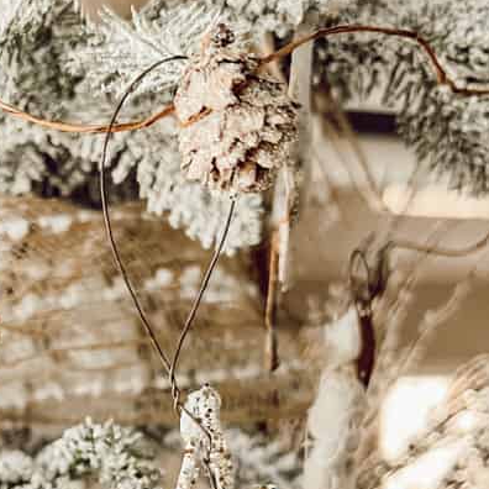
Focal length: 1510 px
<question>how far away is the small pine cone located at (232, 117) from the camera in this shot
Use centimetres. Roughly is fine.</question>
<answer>44</answer>
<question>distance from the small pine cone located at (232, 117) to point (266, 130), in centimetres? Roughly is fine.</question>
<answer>1</answer>
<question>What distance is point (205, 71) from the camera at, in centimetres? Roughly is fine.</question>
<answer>44</answer>
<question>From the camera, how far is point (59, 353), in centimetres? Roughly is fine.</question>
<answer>62</answer>
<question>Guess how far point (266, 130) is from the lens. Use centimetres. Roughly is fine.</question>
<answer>44</answer>
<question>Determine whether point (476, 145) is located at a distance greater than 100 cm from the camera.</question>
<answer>No.</answer>
